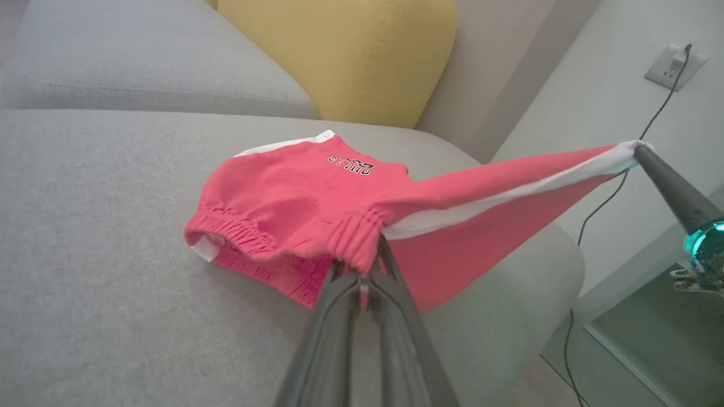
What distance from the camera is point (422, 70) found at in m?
0.74

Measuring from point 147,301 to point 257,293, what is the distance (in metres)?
0.07

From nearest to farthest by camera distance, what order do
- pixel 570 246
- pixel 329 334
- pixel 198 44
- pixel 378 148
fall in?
pixel 329 334, pixel 378 148, pixel 570 246, pixel 198 44

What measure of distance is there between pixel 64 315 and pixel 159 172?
0.15m

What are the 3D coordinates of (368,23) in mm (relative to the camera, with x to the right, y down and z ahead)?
(15, -434, 613)

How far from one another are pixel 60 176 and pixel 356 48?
60.8 centimetres

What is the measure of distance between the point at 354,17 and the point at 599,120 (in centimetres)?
74.6

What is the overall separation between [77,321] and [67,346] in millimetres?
15

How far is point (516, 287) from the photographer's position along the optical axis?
1.171 feet

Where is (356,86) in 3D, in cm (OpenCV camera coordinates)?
(-1.4, -32.3, 68.5)

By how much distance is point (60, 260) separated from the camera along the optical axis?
0.566ft

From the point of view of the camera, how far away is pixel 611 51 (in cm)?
72.8

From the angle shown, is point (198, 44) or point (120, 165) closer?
point (120, 165)

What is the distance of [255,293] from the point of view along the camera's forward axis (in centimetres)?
21.0

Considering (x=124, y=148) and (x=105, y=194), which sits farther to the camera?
(x=124, y=148)

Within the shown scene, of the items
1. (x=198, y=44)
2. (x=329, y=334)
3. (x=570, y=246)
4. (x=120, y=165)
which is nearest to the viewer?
(x=329, y=334)

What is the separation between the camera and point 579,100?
2.631 ft

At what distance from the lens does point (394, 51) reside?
648 mm

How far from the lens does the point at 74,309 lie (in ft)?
0.52

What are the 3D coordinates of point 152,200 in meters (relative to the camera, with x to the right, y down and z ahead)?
(-0.180, -0.013, 0.233)

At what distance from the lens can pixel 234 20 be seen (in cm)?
110.4

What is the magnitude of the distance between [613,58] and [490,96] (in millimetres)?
366
